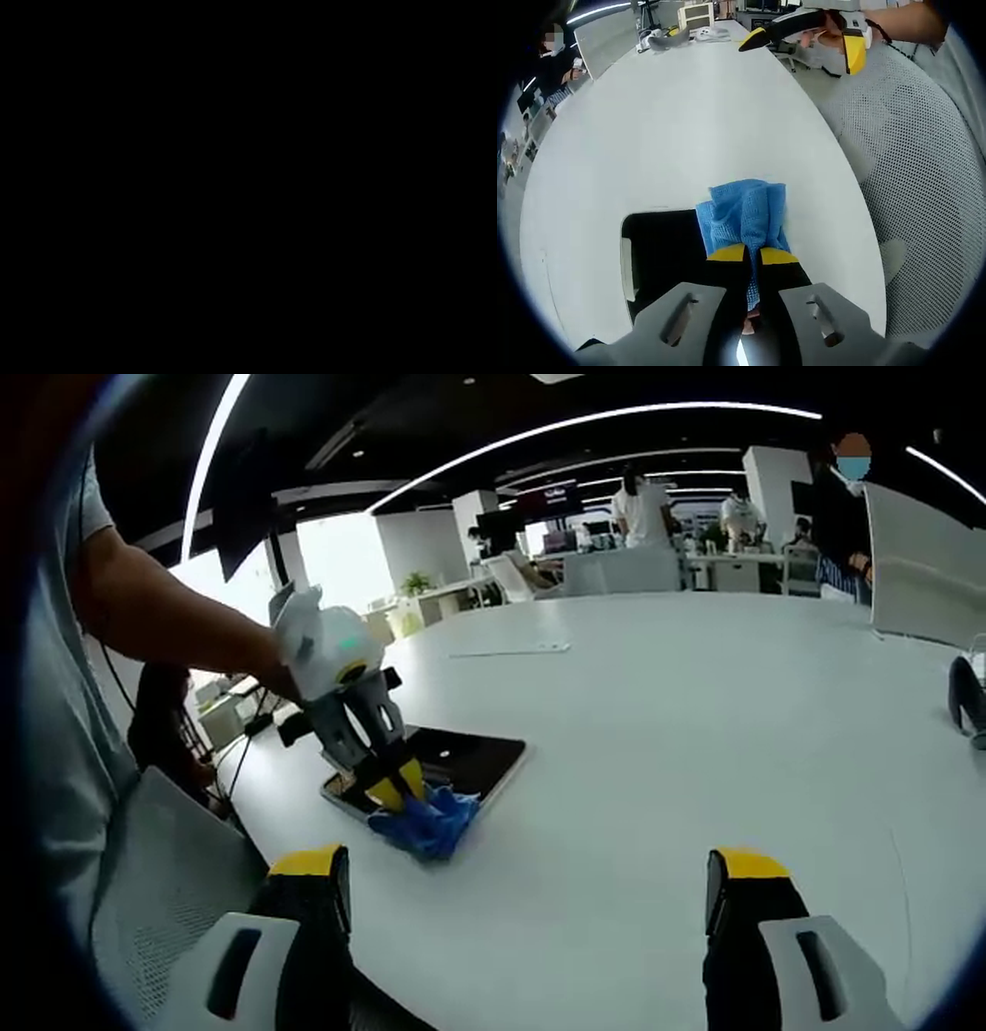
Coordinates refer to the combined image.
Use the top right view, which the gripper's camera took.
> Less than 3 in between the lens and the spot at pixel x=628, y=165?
no
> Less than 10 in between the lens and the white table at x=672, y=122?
yes
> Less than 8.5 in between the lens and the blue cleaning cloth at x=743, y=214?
yes
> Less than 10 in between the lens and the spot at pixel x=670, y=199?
yes
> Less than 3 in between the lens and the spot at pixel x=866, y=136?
no
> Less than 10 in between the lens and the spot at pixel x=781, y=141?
yes
